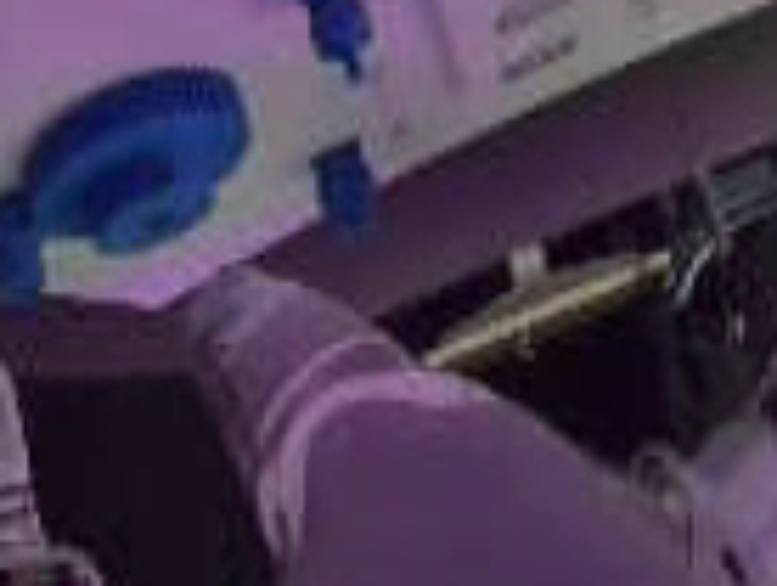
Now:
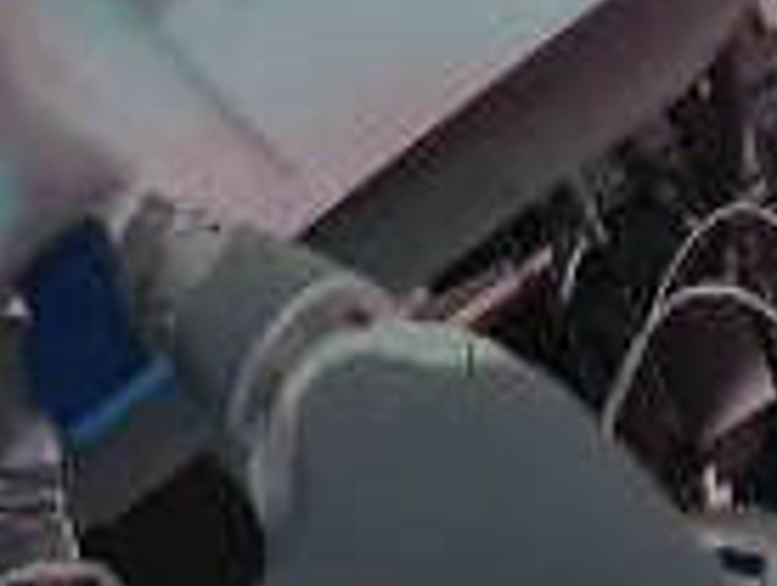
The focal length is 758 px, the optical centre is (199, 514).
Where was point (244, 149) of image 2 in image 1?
out of view
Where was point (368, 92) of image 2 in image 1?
out of view
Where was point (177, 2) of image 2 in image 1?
out of view
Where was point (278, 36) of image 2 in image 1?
out of view
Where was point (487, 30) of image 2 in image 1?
out of view
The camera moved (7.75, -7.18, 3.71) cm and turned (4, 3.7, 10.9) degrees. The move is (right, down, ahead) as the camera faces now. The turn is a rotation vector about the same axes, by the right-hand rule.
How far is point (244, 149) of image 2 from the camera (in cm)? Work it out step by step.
In image 1: out of view, so can't triangulate
Depth by eye ≈ 15.1 cm
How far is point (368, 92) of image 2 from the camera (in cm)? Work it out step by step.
In image 1: out of view, so can't triangulate
Depth by eye ≈ 15.6 cm
